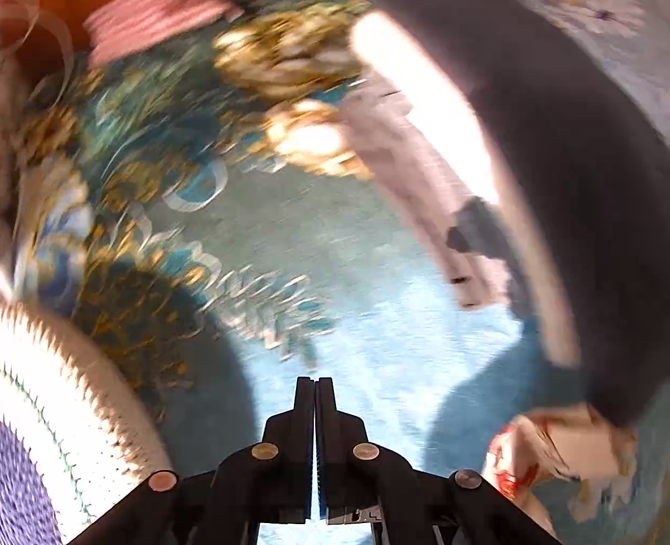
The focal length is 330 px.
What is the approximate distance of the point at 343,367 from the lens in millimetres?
249

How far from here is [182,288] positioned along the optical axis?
0.25 m

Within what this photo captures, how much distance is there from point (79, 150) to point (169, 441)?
12.62 inches

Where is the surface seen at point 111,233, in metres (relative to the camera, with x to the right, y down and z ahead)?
(-0.201, -0.039, 0.247)

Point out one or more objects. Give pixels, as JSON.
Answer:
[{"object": "dark sleeve", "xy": [571, 179]}, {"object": "round woven cushion", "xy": [16, 436]}]

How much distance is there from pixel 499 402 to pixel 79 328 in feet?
1.25

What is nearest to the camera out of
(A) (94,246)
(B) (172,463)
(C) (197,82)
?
(B) (172,463)

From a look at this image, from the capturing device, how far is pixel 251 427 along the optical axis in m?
0.22

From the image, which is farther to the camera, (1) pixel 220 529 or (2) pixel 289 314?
(2) pixel 289 314

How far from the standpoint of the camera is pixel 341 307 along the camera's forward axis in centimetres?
26.5

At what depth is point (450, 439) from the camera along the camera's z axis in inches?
9.56

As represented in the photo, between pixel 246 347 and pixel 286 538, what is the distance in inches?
6.24

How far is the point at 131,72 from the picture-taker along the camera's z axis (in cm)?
31.6

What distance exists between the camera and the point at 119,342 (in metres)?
0.22

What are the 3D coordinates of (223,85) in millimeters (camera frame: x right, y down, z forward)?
(-126, -224, 329)

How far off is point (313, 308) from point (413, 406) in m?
0.11

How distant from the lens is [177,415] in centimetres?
21.1

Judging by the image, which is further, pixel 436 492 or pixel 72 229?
pixel 72 229
